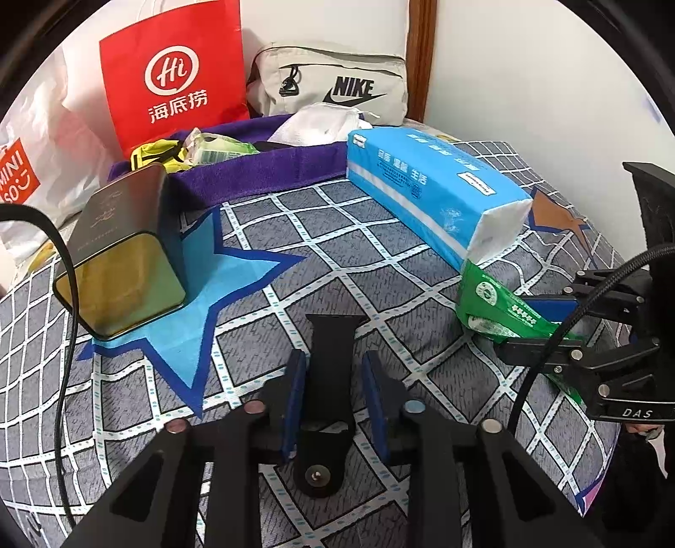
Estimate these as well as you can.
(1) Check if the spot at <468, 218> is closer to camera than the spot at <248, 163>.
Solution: yes
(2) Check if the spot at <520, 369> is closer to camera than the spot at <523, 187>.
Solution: yes
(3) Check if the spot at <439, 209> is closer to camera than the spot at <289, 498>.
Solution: no
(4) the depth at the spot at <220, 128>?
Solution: 31.8 centimetres
